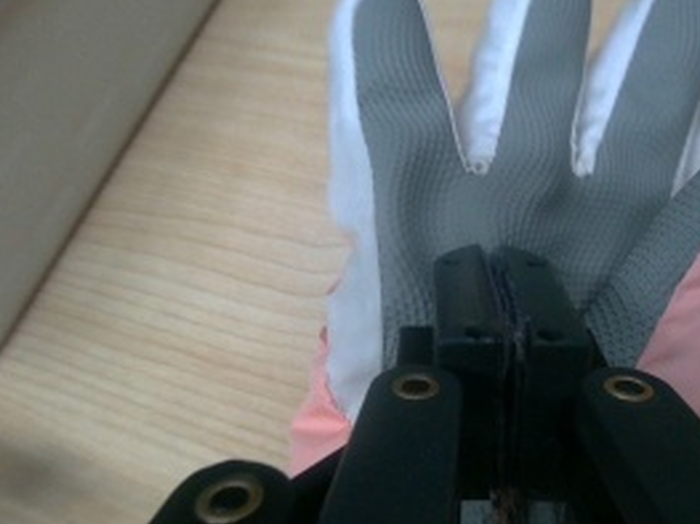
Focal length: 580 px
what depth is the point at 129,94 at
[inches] 10.2 inches
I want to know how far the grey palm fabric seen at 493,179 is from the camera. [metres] 0.127 metres
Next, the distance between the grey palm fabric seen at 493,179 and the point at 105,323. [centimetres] 15.9 centimetres
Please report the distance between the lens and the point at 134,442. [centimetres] 19.4 centimetres
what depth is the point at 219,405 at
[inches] 7.4 inches
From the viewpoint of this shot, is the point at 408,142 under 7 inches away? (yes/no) Yes
